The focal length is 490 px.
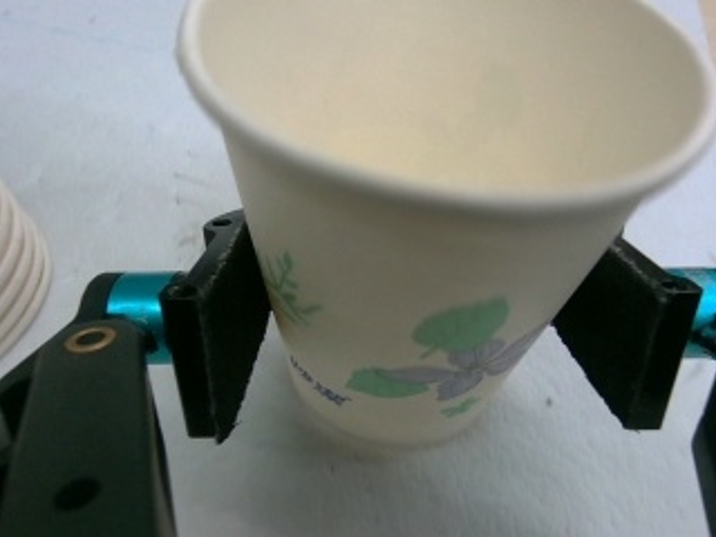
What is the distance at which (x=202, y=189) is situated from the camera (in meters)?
0.160

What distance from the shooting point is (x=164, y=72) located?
196 millimetres

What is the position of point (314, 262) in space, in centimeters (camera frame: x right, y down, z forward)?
(-0.5, -0.1, 6.0)

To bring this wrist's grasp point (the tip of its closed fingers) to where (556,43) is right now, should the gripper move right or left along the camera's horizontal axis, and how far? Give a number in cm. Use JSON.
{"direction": "right", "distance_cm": 1.9}

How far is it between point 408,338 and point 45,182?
0.484ft

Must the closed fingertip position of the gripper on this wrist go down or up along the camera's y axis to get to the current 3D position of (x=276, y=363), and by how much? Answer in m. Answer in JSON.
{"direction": "down", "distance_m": 0.018}

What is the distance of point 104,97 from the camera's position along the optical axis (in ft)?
0.608

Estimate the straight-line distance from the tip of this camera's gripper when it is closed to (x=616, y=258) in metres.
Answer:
0.046

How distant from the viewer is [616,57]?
0.221ft

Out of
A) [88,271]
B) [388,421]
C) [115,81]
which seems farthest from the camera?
[115,81]

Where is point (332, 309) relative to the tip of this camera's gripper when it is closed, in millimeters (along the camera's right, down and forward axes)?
(-15, -1, -47)

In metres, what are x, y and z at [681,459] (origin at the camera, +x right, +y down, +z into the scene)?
(0.078, 0.046, 0.114)

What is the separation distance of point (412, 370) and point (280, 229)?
2.9 cm

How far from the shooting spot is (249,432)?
0.115 metres

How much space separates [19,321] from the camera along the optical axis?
12.3 centimetres

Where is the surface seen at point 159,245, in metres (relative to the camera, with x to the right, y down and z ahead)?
(-0.059, -0.007, 0.146)

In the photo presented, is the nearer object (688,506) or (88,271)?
(688,506)

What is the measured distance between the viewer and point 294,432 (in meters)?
0.115

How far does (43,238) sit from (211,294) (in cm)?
10.2

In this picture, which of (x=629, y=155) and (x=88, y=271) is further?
(x=88, y=271)

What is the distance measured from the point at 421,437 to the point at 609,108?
7.4 centimetres

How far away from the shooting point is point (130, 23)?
8.52 inches

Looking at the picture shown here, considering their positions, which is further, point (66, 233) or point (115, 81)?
point (115, 81)

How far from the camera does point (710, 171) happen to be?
17.4 cm

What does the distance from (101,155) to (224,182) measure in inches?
1.77

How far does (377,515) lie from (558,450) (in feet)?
0.150

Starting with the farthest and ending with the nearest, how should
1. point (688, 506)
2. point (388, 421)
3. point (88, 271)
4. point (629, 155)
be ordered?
point (88, 271) > point (688, 506) > point (388, 421) > point (629, 155)
